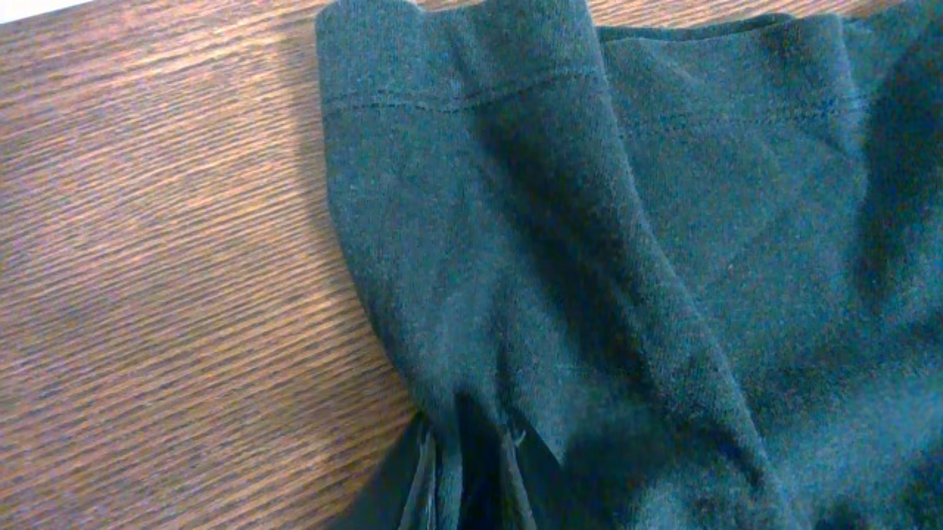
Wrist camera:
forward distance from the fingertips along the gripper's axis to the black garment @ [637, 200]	0.035 m
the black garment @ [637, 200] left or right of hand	Right
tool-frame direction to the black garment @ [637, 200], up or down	Up
